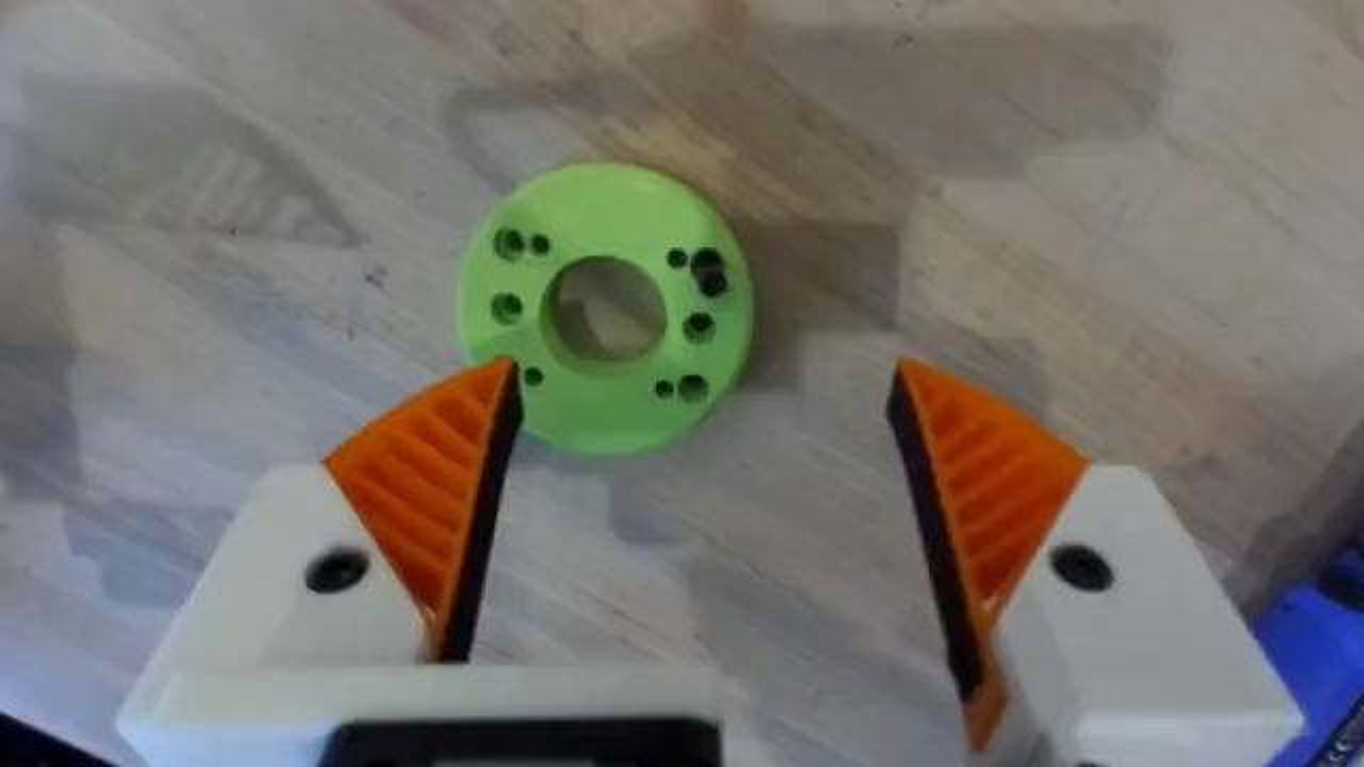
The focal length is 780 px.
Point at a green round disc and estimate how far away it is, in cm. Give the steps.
Location: (593, 211)
Opposite edges: (515, 192), (702, 416)
Size in the image = √((702 - 515)² + (416 - 192)²) = 292 px
Physical size ≈ 8.5 cm
Depth = focal length × physical size / size in the image = 780 × 8.5 / 292 = 22.7 cm
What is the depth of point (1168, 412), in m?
0.257
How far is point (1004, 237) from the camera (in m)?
0.240
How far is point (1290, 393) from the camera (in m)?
0.254
